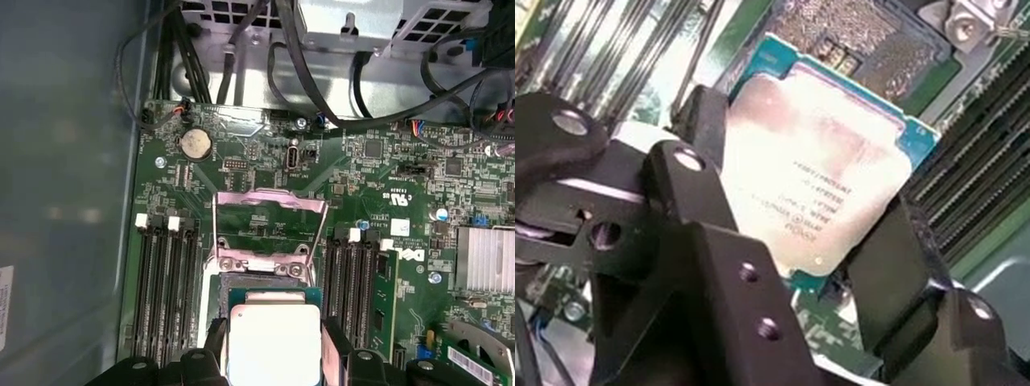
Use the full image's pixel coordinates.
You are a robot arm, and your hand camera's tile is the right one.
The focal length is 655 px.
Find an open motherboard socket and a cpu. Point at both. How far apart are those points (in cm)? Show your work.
Open motherboard socket: pixel (859, 13), depth ≈ 19.0 cm
Cpu: pixel (826, 183), depth ≈ 15.1 cm
Offset in the image plane ≈ 5.4 cm
Depth offset = 19.0 − 15.1 = 3.9 cm
Distance = √(offset in the image plane² + depth offset²) = √(5.4² + 3.9²) = 6.7 cm
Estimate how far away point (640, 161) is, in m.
0.12
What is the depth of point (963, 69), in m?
0.20
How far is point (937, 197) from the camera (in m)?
0.22
